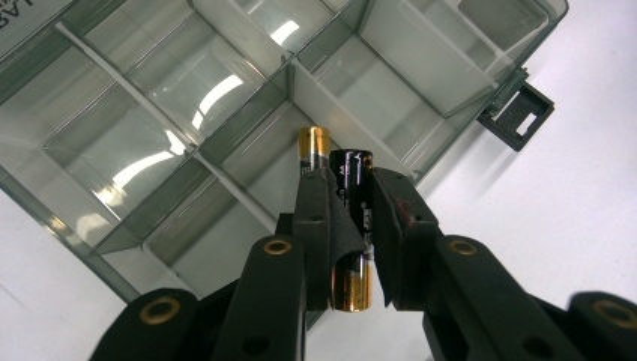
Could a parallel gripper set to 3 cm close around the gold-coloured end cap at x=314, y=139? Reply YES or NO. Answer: YES
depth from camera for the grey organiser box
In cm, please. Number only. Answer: 15.1
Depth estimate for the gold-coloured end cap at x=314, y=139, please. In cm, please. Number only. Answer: 14.3
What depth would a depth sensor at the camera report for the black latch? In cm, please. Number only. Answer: 14.2
